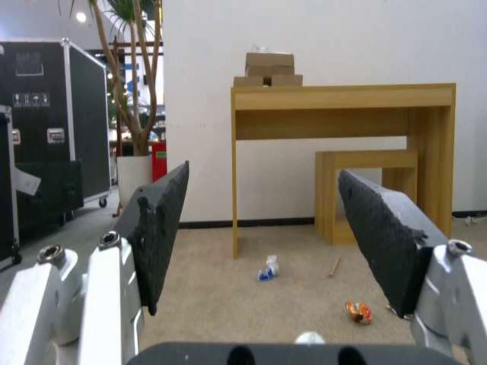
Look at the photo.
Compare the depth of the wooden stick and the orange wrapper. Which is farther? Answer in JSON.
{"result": "wooden stick"}

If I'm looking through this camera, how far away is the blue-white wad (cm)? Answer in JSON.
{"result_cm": 123}

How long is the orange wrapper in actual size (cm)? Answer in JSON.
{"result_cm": 9}

